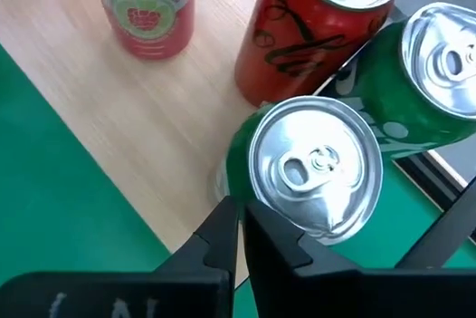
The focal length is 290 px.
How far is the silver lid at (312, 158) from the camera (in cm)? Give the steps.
True span ≈ 5.6 cm
Edge pixels: (260, 122), (376, 203)
Span in the image = √((376 - 260)² + (203 - 122)²) = 141 px
Distance from the camera = focal length × true span / span in the image = 290 × 5.6 / 141 = 11.5 cm
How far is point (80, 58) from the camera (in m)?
0.236
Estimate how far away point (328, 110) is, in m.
0.119
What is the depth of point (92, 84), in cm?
23.4
